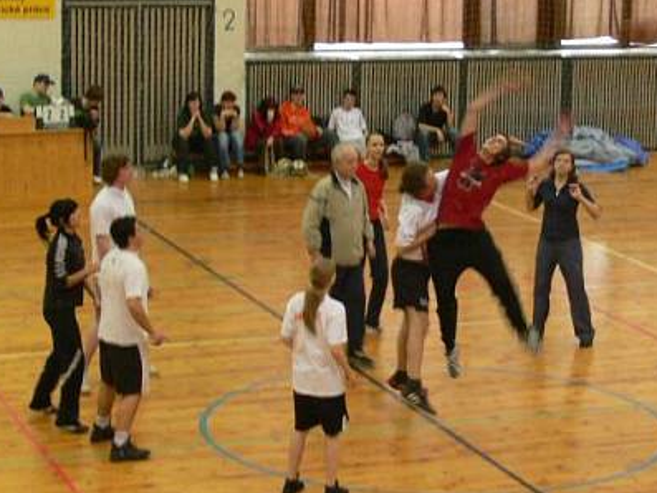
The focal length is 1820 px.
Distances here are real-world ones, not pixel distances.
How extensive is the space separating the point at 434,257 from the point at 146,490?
10.7 feet

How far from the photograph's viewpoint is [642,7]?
92.1ft

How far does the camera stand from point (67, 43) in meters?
24.9

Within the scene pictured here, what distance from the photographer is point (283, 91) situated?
26.3 m

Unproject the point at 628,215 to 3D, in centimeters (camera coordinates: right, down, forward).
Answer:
(375, -38, 2264)

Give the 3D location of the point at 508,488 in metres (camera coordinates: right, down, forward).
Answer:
(1.22, 1.64, 12.34)

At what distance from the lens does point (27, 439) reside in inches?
524

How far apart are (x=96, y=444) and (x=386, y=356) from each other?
3.23 metres

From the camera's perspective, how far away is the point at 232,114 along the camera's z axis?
2504 cm

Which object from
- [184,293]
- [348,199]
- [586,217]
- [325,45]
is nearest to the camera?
[348,199]

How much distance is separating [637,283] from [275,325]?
4126 millimetres

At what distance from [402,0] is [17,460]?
15460 mm

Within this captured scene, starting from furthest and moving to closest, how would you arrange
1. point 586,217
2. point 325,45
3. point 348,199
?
point 325,45
point 586,217
point 348,199

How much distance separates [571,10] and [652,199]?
4.93 m

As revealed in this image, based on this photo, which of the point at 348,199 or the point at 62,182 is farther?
the point at 62,182

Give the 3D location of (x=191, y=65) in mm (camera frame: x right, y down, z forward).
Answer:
(-1916, -2535, 25623)

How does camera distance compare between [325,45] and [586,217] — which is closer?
[586,217]

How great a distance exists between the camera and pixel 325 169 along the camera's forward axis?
26.2 meters

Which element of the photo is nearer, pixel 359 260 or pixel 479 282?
pixel 359 260

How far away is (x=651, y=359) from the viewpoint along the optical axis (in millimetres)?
15601

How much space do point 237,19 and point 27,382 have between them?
39.1 ft

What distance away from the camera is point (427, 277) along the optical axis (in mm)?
14296

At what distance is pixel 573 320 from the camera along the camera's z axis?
16.1m
